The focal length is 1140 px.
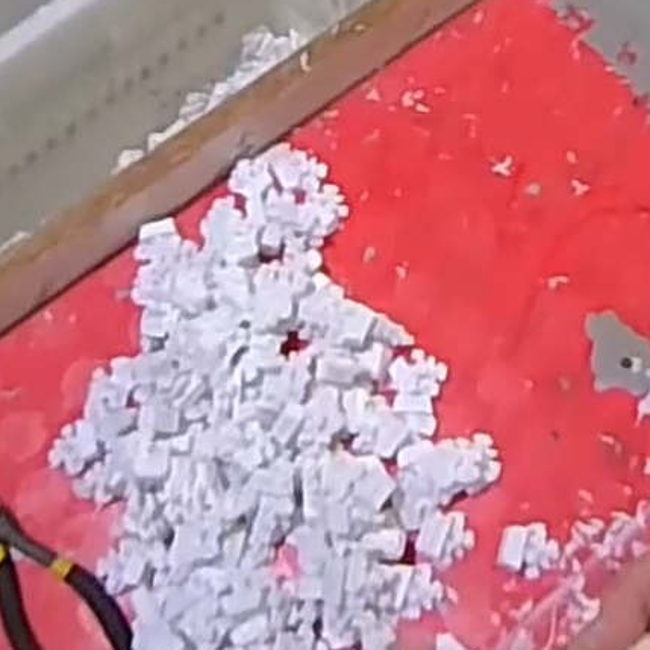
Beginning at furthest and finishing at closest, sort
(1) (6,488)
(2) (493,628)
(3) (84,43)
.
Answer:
(3) (84,43), (1) (6,488), (2) (493,628)

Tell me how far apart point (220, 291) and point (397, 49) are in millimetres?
201

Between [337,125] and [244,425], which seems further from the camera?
[337,125]

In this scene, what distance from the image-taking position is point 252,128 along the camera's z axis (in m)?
0.694

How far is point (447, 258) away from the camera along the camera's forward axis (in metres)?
0.677

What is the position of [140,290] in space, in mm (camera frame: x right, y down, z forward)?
(-109, -21, 682)

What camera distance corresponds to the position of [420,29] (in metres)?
0.719

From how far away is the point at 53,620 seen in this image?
2.057 ft

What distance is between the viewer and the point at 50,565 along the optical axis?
637 millimetres

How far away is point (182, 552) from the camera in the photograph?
2.023ft

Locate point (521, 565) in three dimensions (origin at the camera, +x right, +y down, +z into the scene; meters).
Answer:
(0.103, 0.124, 0.603)

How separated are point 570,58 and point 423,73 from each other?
95 millimetres

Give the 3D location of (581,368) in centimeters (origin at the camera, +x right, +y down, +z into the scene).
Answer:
(14.5, 2.5, 64.1)

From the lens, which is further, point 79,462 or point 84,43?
point 84,43

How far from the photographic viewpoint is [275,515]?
605 mm

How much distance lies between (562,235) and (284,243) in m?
0.167

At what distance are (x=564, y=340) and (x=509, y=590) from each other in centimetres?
14.2

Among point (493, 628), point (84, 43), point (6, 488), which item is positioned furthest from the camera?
point (84, 43)

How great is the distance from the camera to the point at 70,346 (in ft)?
2.238

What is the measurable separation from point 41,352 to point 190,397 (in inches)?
4.18

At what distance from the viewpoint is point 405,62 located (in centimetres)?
72.4

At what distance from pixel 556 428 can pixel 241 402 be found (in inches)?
6.83
